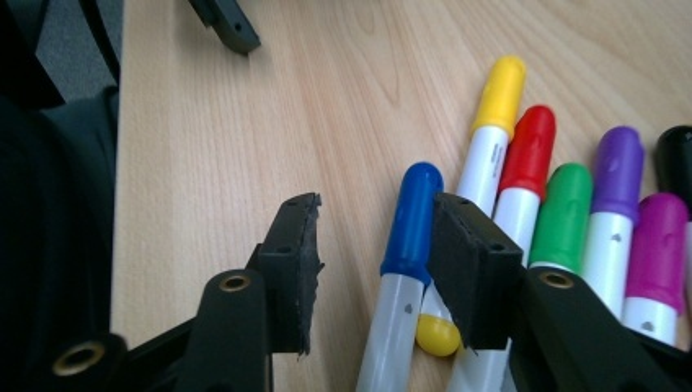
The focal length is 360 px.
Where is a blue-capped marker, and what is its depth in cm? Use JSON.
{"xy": [382, 376], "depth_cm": 10.4}
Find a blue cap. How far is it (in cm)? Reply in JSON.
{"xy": [407, 253], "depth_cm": 12.0}
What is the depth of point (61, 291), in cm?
15.9
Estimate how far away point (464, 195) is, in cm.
13.6
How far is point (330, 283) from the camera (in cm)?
13.0
